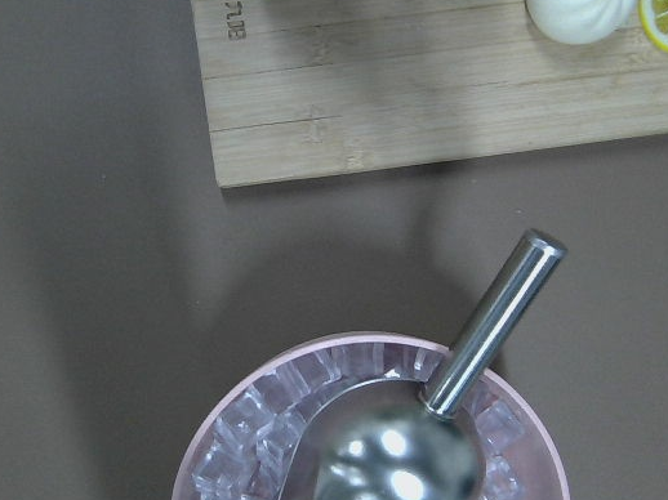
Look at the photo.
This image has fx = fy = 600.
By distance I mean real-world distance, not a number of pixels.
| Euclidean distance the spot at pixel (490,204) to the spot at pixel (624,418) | 16.6 cm |
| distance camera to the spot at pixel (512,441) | 32.4 cm |
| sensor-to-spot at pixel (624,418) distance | 39.5 cm |
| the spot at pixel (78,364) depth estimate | 37.7 cm |
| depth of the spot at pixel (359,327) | 38.2 cm |
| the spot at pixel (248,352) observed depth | 38.0 cm |
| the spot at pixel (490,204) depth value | 37.7 cm |
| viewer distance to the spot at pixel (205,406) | 38.3 cm |
